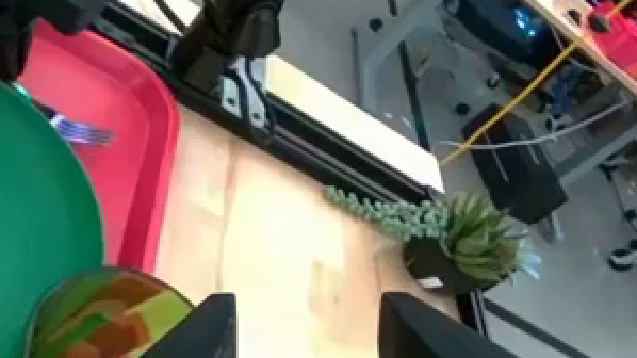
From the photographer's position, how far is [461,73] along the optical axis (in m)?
3.621

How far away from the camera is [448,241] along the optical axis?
68.8 cm

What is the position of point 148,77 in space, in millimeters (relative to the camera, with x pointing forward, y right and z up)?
(606, -153, 90)

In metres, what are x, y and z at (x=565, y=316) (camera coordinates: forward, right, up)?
(2.870, 0.978, -0.553)

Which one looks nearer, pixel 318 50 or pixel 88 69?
pixel 88 69

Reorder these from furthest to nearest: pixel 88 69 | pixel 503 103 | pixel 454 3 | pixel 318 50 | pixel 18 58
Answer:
pixel 503 103 → pixel 454 3 → pixel 318 50 → pixel 88 69 → pixel 18 58

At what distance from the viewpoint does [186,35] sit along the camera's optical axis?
2.112 feet

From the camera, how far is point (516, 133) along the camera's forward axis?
340.9cm

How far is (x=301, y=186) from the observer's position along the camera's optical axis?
0.698 meters

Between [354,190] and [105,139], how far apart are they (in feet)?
0.940

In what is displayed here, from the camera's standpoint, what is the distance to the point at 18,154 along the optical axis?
45.3 centimetres

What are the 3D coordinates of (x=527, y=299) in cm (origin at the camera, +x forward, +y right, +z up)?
(275.6, 79.6, -46.7)

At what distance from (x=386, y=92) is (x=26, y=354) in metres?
2.880

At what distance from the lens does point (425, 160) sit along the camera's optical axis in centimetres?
92.4

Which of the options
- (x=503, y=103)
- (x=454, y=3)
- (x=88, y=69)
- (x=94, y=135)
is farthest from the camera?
(x=503, y=103)

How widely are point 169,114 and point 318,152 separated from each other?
191mm

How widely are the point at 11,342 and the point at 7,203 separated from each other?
10.3 centimetres

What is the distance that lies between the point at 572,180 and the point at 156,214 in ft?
10.339

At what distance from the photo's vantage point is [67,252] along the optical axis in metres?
0.425

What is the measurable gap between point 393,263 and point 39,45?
0.402m

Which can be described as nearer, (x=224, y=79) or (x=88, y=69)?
(x=88, y=69)

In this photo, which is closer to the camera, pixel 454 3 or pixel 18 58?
pixel 18 58

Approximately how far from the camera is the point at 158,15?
70.0 centimetres
